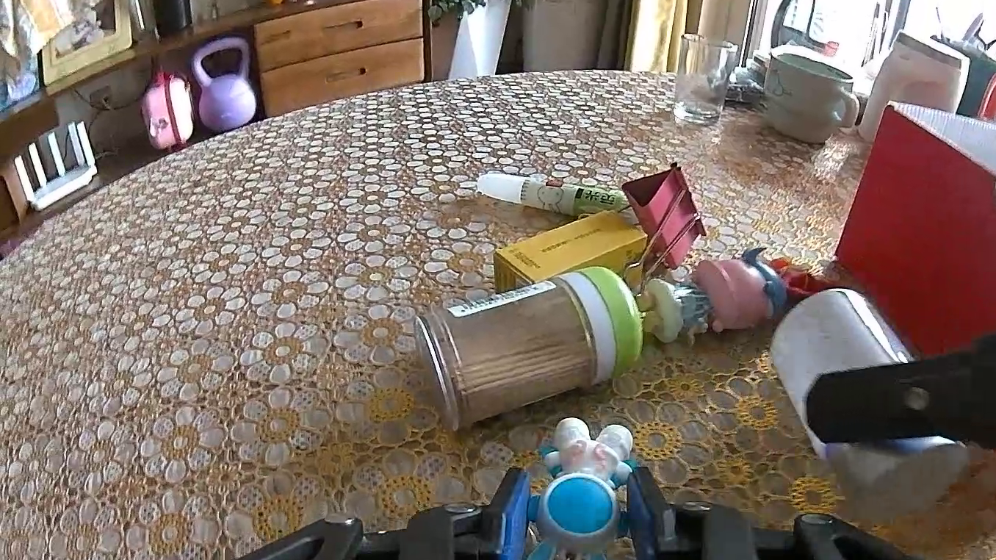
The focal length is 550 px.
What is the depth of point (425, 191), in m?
0.342
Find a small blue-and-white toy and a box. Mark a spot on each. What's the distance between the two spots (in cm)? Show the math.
Small blue-and-white toy: at (576, 519), depth: about 13.1 cm
Box: at (605, 239), depth: about 25.4 cm
Offset across the image: about 9.4 cm
Depth offset = 25.4 - 13.1 = 12.3 cm
Straight-line distance = sqrt(offset across the image^2 + depth offset^2) = sqrt(9.4^2 + 12.3^2) = 15.5 cm
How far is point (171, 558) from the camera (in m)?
0.149
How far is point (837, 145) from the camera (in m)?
0.488
